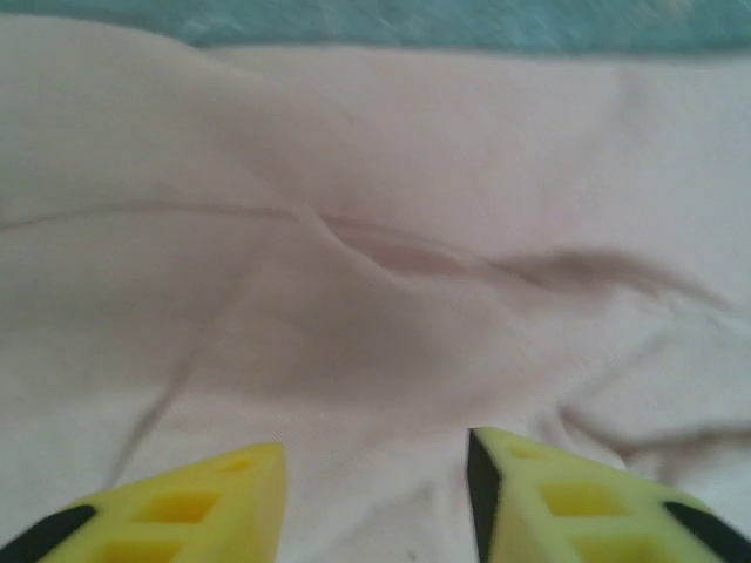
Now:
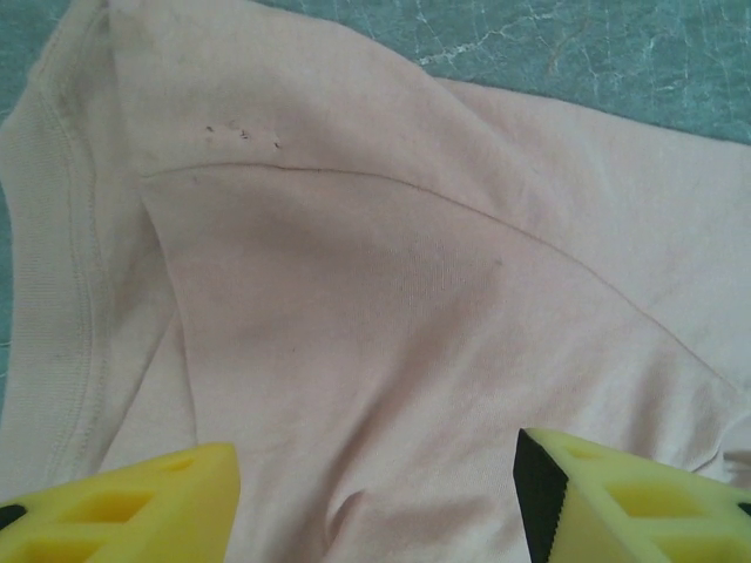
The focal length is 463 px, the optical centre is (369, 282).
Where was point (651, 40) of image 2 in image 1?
out of view
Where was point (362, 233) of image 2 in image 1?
[114, 293]
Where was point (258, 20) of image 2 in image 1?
out of view
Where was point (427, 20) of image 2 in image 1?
out of view
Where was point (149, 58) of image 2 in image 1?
out of view
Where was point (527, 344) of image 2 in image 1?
[354, 380]
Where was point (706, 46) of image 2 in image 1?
out of view
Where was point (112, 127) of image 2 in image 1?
out of view
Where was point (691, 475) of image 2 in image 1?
on the gripper
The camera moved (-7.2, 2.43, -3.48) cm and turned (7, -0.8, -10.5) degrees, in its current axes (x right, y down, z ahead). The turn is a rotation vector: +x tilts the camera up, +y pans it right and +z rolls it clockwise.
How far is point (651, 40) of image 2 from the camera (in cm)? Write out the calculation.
Match in image 1: out of view, so can't triangulate
Depth by eye ≈ 19.2 cm
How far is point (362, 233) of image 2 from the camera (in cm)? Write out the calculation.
Match in image 1: (114, 293)
Lens distortion: small
Corrected for the turn = (114, 293) rotated by (-7, 0.8, 10.5) degrees = (118, 303)
Parallax in x = 118 - 362 = -244 px
Pixels from centre = 118 - 369 = -251 px
Depth = (focal length × move right - pixels from centre × move ahead) / parallax = (463 × (-7.2) - (-251) × (-3.48)) / (-244) = (-3333.6 - 873.48) / (-244) = -4207.08 / (-244) = 17.2 cm
